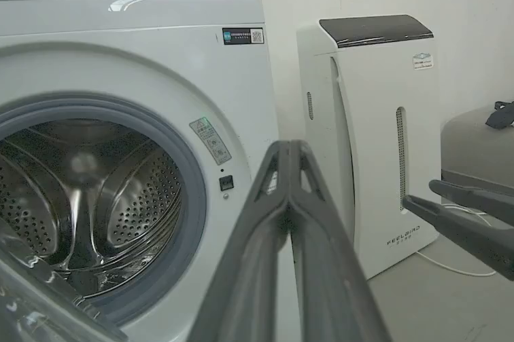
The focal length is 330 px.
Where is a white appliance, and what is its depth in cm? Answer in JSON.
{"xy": [366, 55], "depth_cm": 82.9}
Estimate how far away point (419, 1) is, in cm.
125.2
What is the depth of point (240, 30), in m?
0.494
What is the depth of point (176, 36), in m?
0.451
